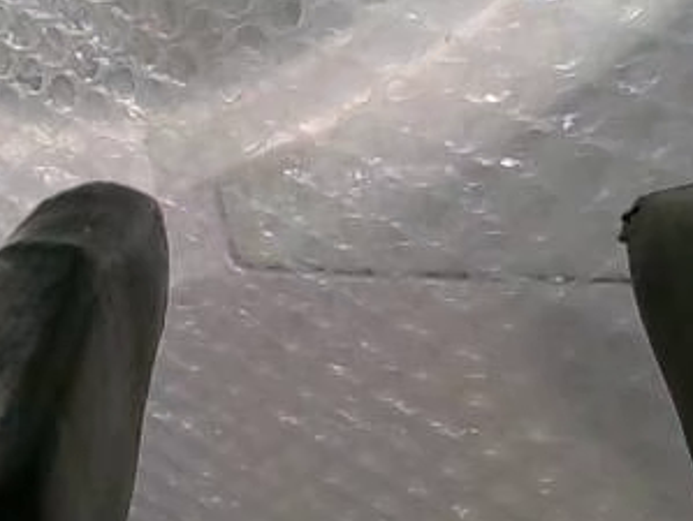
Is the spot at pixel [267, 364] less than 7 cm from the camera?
nope
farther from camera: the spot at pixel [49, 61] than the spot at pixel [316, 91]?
yep
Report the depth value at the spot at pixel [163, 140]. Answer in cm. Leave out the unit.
16.3
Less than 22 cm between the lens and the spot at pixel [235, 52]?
yep
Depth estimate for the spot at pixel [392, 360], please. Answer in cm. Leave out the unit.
15.8
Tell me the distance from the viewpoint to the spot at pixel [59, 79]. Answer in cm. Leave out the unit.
17.5
